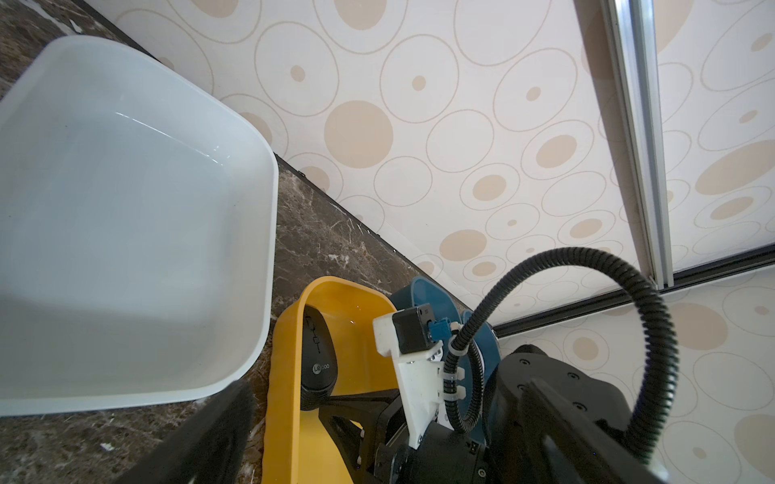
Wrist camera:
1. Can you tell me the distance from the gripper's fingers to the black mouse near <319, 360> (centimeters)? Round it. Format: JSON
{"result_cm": 21}
